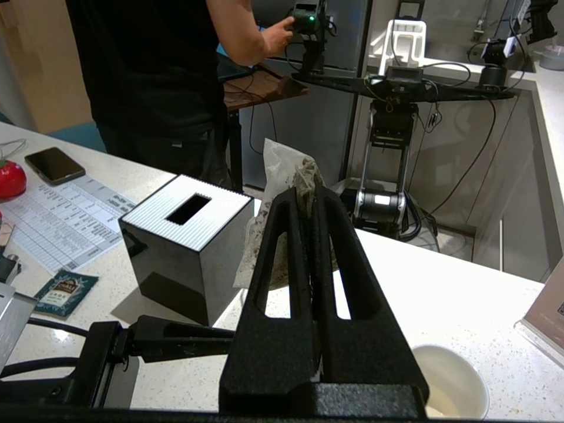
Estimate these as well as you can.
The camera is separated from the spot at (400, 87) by 1.2 m.
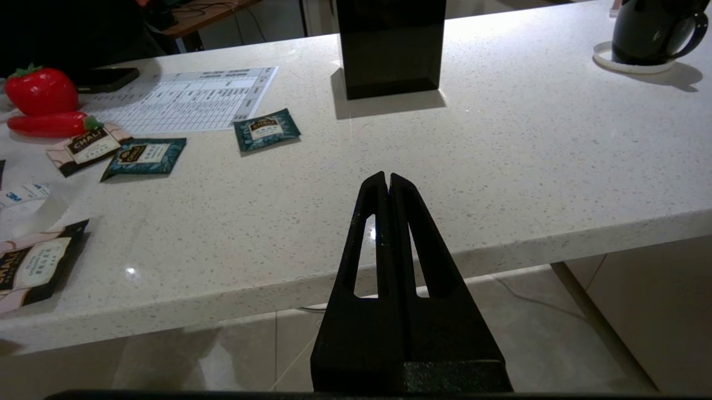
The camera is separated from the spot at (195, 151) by 0.4 m.
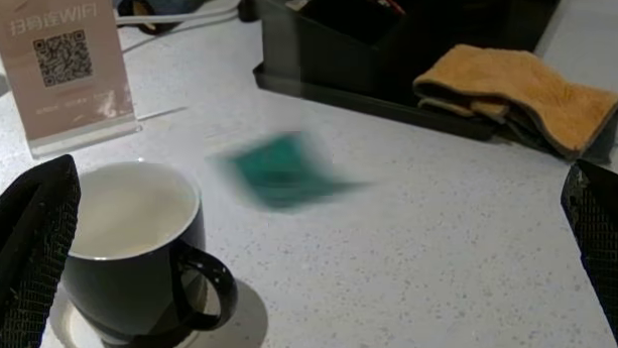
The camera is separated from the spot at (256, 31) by 0.8 m.
